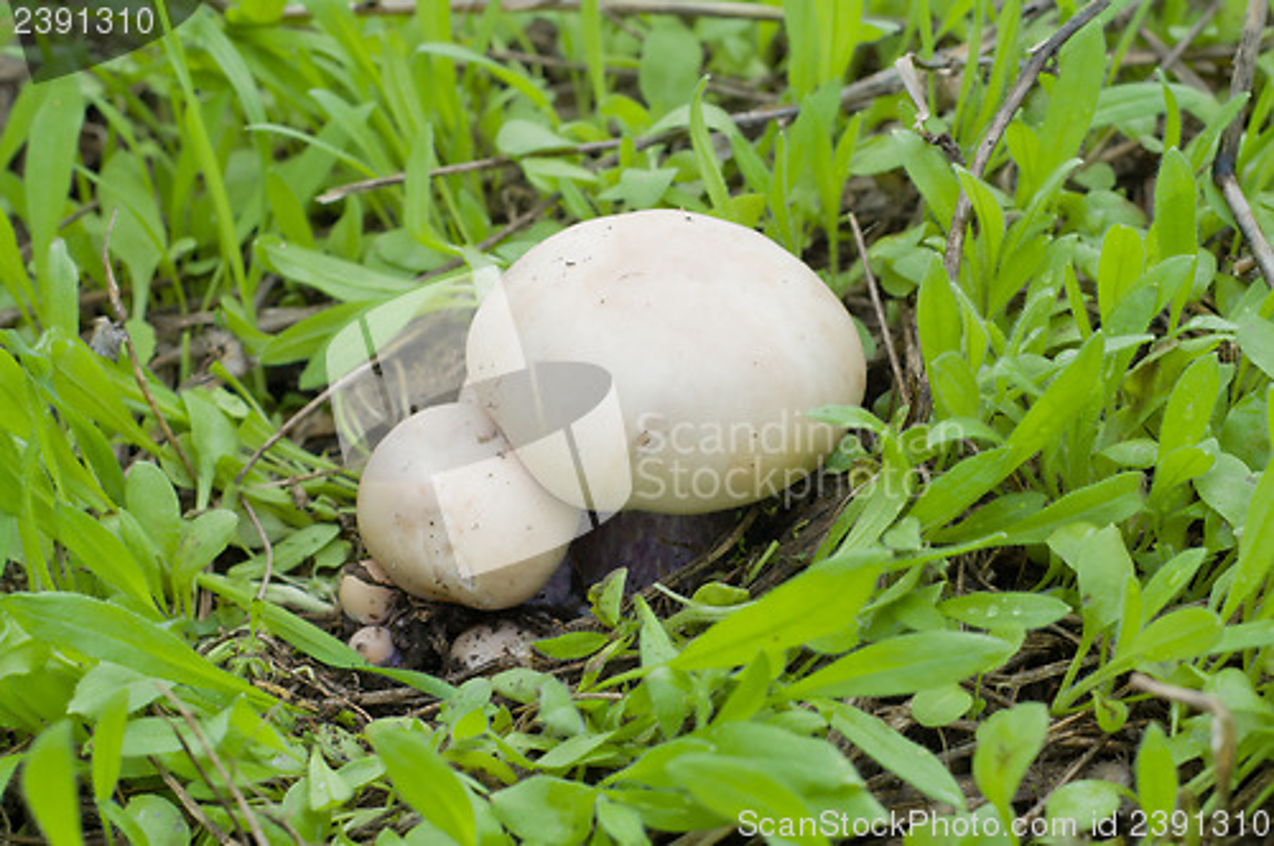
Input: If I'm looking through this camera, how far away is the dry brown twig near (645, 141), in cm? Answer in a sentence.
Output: The dry brown twig near (645, 141) lies at roughly 43.4 centimetres from the camera.
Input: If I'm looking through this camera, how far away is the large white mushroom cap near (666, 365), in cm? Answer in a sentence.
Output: The large white mushroom cap near (666, 365) lies at roughly 34.3 centimetres from the camera.
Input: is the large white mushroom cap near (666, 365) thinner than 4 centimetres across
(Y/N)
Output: N.
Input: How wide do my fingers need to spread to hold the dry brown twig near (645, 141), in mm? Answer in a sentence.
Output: For the dry brown twig near (645, 141), the width is 3 millimetres.
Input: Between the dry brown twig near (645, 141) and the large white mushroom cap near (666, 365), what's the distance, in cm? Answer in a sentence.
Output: Between the dry brown twig near (645, 141) and the large white mushroom cap near (666, 365), the distance is 10.6 centimetres.
